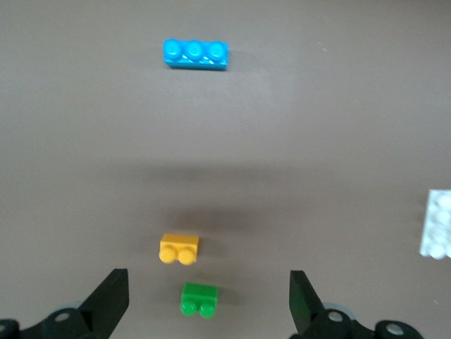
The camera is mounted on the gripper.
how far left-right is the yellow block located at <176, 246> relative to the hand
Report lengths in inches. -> 3.0 inches to the left
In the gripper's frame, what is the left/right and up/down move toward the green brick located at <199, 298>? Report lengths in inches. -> 1.6 inches to the left and 7.4 inches down
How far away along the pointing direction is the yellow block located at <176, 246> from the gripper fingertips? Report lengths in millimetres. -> ~291 millimetres
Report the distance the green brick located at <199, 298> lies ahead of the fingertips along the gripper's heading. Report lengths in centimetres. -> ~30.2 centimetres
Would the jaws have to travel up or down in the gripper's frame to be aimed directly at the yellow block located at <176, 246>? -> down
